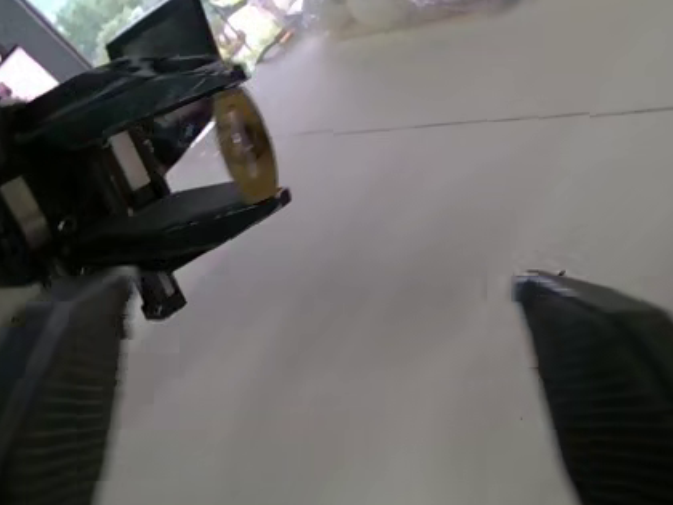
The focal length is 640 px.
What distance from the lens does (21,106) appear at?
0.551 ft

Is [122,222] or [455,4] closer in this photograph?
[122,222]

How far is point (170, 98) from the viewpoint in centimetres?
14.0

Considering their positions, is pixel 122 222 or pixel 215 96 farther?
pixel 122 222

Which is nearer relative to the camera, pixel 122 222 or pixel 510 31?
pixel 122 222

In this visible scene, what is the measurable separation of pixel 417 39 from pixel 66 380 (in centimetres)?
47.8

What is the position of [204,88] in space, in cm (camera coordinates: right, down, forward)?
(-2.9, -3.6, 13.7)

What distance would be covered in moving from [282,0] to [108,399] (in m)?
0.643

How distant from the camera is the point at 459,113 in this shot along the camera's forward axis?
393 mm

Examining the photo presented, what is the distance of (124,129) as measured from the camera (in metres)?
0.151

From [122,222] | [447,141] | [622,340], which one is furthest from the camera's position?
[447,141]

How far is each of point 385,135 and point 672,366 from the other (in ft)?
1.234

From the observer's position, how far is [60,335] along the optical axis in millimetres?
70

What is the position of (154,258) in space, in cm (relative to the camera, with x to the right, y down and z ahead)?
(-4.9, 0.2, 16.6)

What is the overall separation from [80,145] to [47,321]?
9.7 centimetres

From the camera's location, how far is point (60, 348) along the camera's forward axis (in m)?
0.070

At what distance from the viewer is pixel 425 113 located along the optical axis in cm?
42.1

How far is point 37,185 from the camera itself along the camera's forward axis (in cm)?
16.7

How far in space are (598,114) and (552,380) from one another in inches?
9.55

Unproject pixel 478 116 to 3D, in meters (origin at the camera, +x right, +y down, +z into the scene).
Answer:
(0.081, -0.079, 0.375)

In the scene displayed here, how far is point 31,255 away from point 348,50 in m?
0.467

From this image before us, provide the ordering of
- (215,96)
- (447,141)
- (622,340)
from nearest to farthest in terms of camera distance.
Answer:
(622,340)
(215,96)
(447,141)

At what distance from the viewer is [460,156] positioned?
1.179 ft
